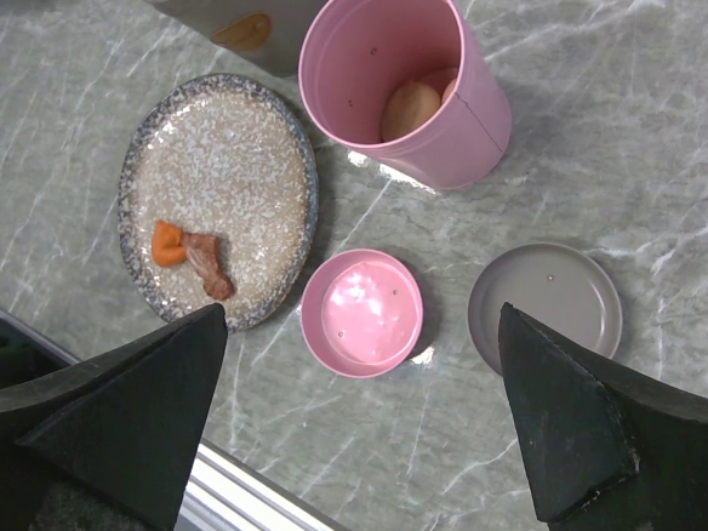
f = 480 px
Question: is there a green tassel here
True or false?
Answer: False.

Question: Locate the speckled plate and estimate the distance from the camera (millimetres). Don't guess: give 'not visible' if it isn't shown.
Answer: (x=222, y=163), 514 mm

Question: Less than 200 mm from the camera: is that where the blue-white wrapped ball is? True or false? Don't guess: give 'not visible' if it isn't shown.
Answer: not visible

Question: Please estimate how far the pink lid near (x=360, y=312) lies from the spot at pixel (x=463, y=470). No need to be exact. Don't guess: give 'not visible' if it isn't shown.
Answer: Approx. 163 mm.

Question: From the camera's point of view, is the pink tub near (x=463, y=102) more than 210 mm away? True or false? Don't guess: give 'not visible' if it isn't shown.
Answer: True.

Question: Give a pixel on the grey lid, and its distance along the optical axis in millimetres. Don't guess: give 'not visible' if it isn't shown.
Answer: (x=544, y=307), 371 mm

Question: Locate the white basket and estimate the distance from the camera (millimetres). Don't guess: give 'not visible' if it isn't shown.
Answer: not visible

